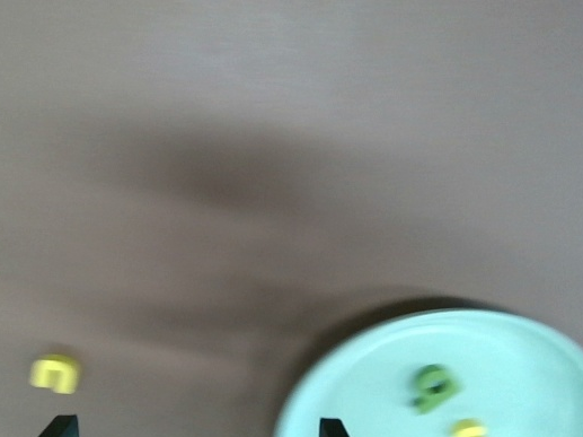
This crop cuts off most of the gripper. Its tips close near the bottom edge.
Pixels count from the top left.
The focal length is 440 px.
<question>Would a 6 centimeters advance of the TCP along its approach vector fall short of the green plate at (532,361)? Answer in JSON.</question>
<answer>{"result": true}</answer>
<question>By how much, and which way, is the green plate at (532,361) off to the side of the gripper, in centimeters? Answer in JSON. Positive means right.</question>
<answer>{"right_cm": 19.7}</answer>
